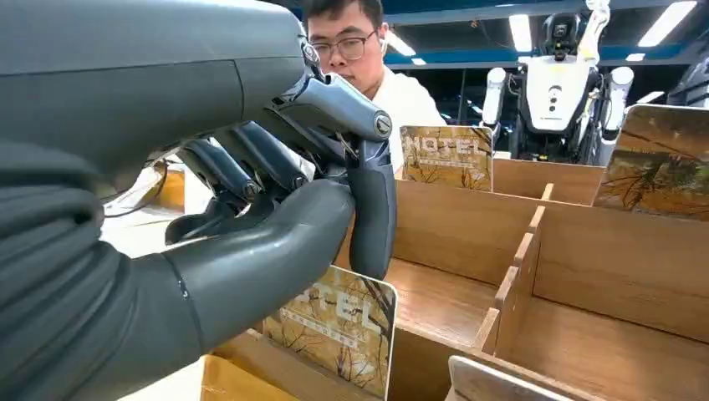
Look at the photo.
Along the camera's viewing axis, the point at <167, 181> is 610 millimetres out.
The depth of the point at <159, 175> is 607 millimetres.
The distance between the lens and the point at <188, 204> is 559 millimetres.
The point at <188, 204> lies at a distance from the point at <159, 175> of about 100 millimetres.
